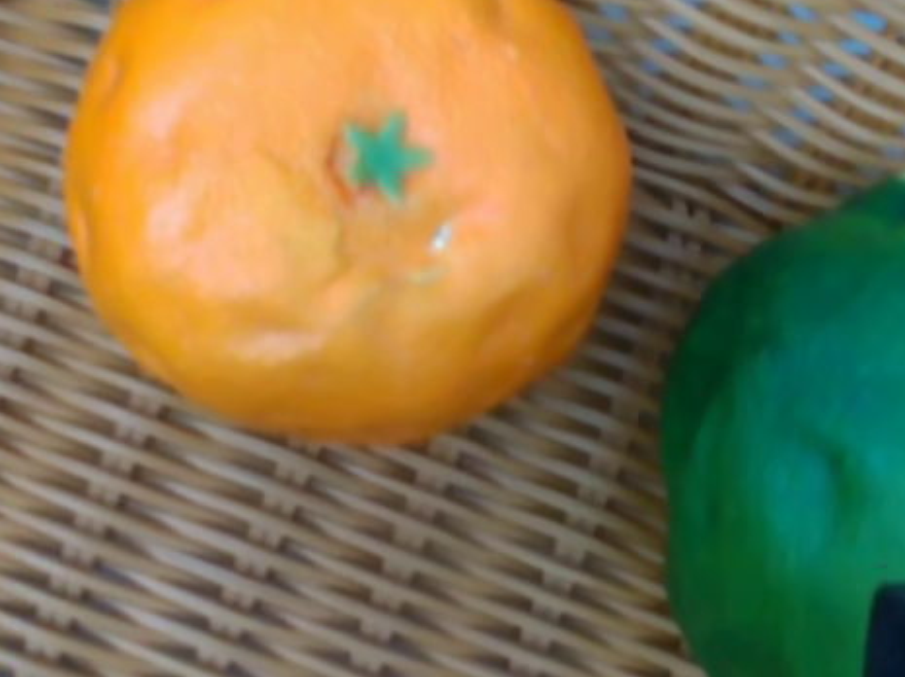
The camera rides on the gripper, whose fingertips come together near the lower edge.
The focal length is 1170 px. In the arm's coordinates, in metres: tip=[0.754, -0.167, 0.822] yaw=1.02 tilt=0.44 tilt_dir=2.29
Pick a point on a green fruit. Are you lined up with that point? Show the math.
Green fruit: pixel (837, 506)
Where the gripper would land: (351, 558)
Gap right in the picture ≈ 0.052 m
Gap up in the picture ≈ 0.013 m
Picture right, in the arm's axes = (cos(yaw), sin(yaw)) = (cos(1.02), sin(1.02)) = (0.523, 0.852)
Picture up, in the arm's axes = (-sin(yaw), cos(yaw)) = (-0.852, 0.523)
Move = gap right · picture right + gap up · picture up = 0.052 · (0.523, 0.852) + 0.013 · (-0.852, 0.523) = (0.016, 0.051) m
New position = tip + move = (0.754, -0.167) + (0.016, 0.051) = (0.770, -0.116) m
Distance to move = √(0.016² + 0.051²) = 0.053 m
Lined up (within 0.02 m)? 0.053 ≥ 0.02, so no
